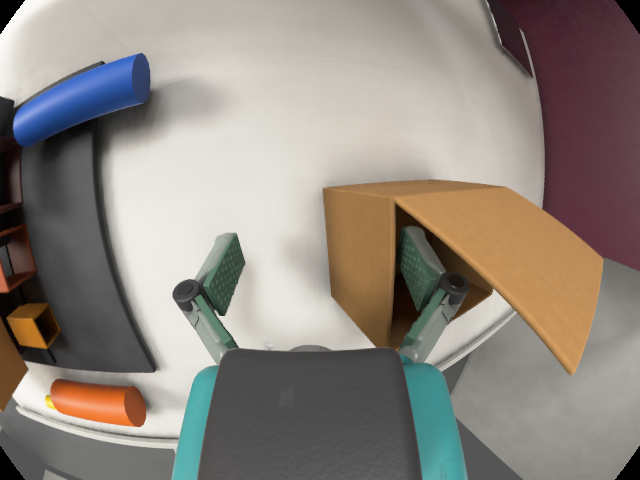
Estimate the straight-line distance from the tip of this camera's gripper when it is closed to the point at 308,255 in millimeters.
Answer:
57

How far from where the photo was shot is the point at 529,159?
0.31m

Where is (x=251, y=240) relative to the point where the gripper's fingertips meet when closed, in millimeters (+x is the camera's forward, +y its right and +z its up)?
(35, -53, 3)

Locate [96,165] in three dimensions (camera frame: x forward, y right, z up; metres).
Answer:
(0.106, -0.167, 0.056)

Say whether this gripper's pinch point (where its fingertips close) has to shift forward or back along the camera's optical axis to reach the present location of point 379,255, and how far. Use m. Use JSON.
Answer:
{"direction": "back", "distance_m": 0.018}

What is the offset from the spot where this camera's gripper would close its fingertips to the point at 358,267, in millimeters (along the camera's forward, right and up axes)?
(9, 25, -15)

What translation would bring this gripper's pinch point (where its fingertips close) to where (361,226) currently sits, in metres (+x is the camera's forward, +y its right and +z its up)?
(-0.005, 0.025, 0.011)

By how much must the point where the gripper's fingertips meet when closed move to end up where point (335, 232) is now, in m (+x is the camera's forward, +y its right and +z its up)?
(0.035, 0.012, 0.009)

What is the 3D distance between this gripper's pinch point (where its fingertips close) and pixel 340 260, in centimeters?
4.1

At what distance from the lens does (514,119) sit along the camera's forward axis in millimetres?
267

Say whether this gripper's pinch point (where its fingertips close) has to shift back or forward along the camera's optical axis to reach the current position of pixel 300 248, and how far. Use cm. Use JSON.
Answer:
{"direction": "forward", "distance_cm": 5.1}

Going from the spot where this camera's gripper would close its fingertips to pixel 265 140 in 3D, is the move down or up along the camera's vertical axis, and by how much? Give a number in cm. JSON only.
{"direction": "up", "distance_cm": 7.7}

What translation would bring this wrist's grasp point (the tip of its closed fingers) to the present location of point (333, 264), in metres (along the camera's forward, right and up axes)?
(0.051, 0.011, -0.017)

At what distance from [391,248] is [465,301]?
0.388ft

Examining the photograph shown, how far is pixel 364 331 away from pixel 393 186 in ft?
0.34

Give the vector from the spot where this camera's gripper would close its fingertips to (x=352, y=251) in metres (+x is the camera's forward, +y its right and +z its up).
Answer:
(0.013, 0.022, -0.004)

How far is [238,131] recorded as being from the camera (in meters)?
0.15

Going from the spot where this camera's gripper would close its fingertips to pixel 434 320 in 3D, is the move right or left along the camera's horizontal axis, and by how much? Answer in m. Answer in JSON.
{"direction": "right", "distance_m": 0.043}

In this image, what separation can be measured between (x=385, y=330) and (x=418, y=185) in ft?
0.33

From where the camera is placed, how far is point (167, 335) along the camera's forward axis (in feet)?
0.53
